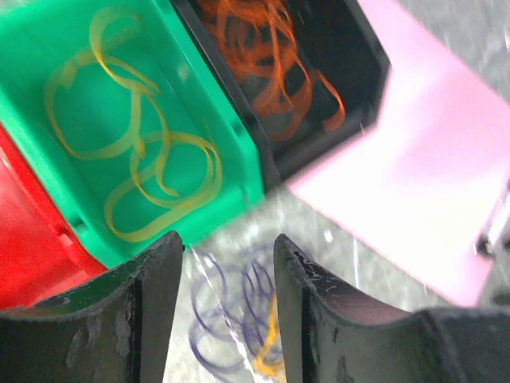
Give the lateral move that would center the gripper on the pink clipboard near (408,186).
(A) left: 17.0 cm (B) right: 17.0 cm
B

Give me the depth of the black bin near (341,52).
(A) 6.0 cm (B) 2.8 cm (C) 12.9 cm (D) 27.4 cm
D

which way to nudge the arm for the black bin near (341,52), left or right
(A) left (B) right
B

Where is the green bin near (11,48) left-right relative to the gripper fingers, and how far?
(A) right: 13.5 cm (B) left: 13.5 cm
B

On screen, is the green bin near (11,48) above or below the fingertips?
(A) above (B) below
A

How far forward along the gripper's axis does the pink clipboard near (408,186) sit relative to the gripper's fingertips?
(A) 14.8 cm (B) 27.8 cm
A

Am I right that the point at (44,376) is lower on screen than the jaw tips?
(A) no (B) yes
B

